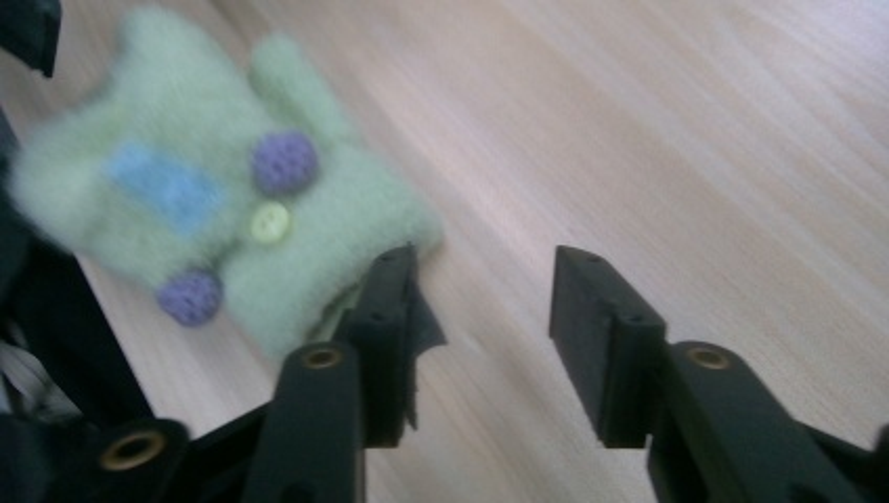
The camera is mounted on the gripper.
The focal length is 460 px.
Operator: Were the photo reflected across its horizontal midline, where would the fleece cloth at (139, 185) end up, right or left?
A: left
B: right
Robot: A: left
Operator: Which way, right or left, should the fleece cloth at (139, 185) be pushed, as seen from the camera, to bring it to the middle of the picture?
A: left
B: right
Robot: B: right
